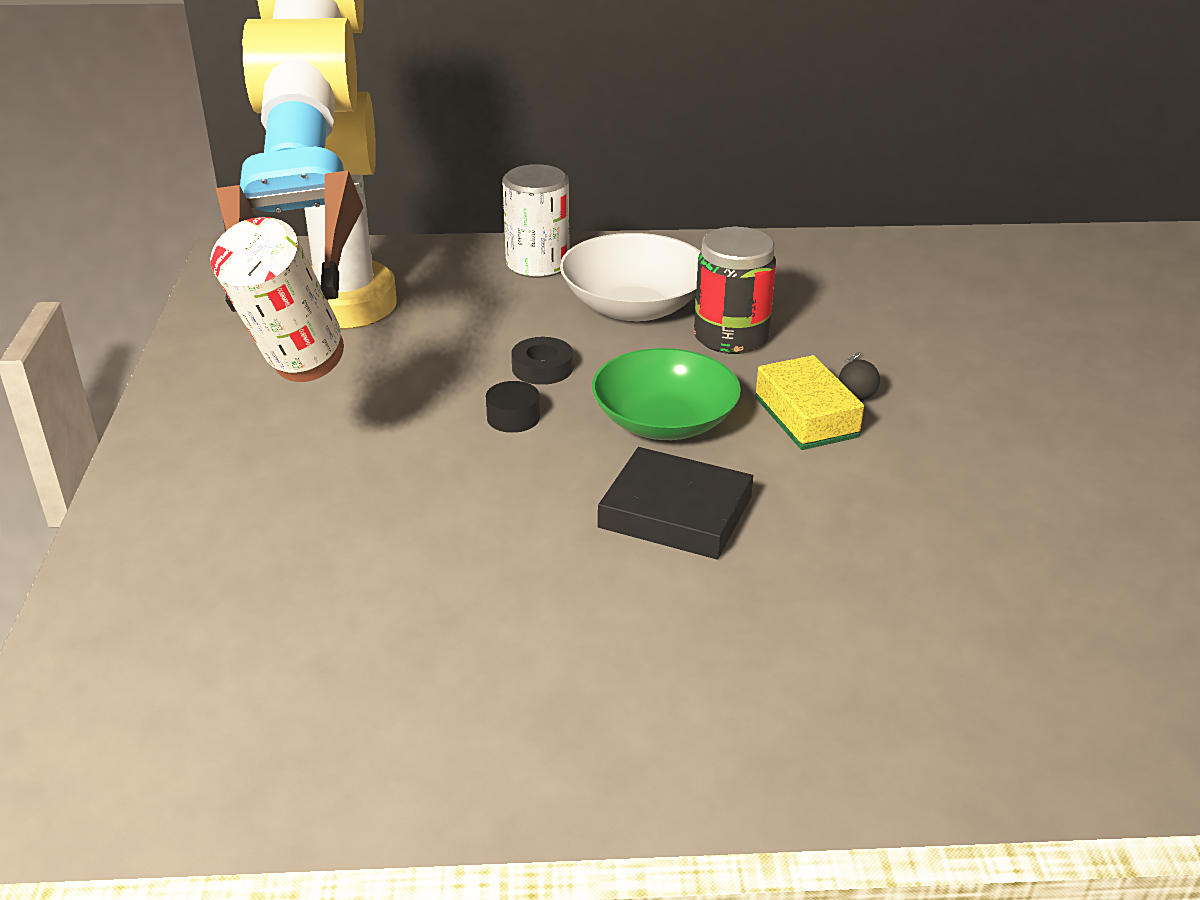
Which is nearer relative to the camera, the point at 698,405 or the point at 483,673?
the point at 483,673

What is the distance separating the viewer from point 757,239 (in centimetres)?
126.9

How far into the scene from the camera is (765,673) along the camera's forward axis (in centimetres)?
92.8

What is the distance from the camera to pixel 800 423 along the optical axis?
115.0cm

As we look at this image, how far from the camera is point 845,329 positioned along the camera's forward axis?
1346 millimetres

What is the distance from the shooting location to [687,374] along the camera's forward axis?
123.3 cm

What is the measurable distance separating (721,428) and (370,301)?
0.408 metres

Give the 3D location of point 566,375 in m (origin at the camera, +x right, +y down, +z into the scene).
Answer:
(-0.034, -0.075, 1.260)

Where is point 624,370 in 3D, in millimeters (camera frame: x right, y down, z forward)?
(24, -78, 1226)

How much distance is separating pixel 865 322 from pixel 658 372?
26.7cm

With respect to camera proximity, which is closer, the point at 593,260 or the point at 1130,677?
the point at 1130,677

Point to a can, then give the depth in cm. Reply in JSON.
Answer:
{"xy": [536, 219], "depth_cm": 139.2}

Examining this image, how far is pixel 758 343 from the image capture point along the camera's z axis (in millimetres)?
1298

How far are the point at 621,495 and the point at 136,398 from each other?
507 millimetres

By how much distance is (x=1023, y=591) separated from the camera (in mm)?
1004

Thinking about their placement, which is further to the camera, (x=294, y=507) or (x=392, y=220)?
(x=392, y=220)

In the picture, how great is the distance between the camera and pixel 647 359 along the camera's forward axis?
1236 mm

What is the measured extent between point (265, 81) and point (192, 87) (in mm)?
3737
